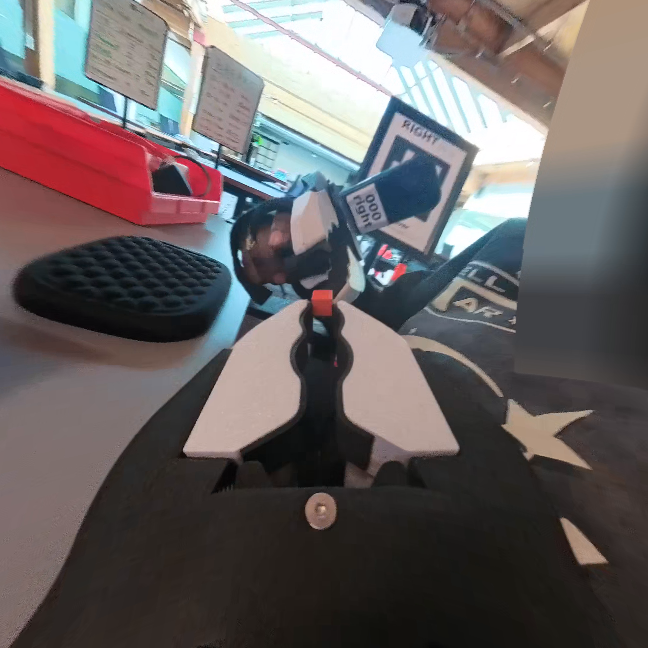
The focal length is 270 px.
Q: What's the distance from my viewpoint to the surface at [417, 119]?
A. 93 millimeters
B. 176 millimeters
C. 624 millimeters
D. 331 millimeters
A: C. 624 millimeters
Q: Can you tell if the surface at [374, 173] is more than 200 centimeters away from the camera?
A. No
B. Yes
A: A. No
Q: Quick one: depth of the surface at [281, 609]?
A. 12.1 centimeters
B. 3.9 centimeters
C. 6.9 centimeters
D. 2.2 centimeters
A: B. 3.9 centimeters
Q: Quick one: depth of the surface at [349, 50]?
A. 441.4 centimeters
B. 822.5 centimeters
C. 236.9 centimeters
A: A. 441.4 centimeters
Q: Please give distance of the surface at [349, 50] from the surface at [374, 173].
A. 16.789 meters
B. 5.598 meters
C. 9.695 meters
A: B. 5.598 meters
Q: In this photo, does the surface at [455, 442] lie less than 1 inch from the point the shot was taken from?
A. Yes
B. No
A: B. No
